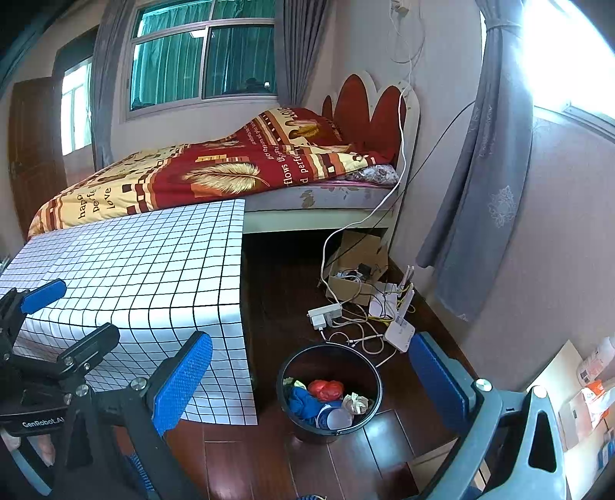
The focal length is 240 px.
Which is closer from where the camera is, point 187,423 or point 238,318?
point 238,318

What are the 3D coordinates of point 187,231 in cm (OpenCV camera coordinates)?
(-34.2, -9.5, 59.3)

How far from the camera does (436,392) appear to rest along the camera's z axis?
0.078 metres

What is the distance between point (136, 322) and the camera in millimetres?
335

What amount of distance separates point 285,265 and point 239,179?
55.1 cm

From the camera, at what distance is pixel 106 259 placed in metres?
0.466

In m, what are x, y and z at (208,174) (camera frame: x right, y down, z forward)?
(-0.385, -0.346, 0.789)

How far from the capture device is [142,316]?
340 millimetres

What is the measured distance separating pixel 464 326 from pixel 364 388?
0.485 m

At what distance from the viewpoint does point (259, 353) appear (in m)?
0.792

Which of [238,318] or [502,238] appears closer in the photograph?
[238,318]

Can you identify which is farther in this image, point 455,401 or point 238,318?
point 238,318

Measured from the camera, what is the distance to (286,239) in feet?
4.776

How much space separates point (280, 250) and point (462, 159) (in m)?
1.045

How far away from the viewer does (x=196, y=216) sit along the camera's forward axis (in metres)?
0.673

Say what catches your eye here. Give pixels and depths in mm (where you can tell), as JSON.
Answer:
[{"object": "checked table", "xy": [127, 264], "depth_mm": 453}, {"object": "cables", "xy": [363, 320]}, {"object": "red wad", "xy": [326, 389], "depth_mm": 589}]

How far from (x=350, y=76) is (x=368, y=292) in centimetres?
145.0

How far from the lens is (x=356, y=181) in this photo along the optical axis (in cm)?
94.6
